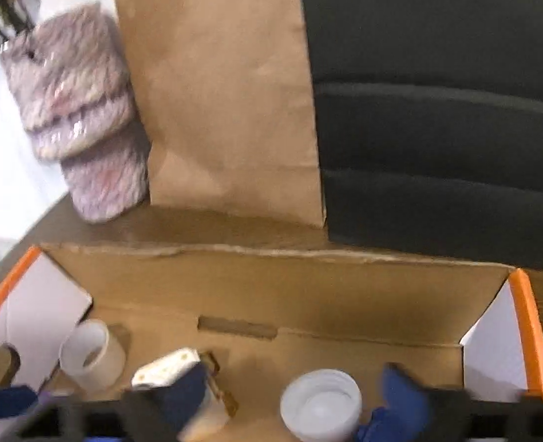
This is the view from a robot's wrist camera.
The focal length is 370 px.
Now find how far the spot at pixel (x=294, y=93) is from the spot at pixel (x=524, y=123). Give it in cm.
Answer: The distance is about 16.3 cm.
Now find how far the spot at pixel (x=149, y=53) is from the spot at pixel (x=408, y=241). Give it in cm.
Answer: The distance is about 28.6 cm.
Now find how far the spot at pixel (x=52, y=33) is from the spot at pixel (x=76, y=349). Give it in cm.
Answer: The distance is about 28.2 cm.
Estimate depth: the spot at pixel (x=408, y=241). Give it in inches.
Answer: About 10.4 in from the camera.
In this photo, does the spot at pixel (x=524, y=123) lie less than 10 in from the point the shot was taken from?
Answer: yes
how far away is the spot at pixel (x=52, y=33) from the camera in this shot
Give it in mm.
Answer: Estimated at 271 mm.
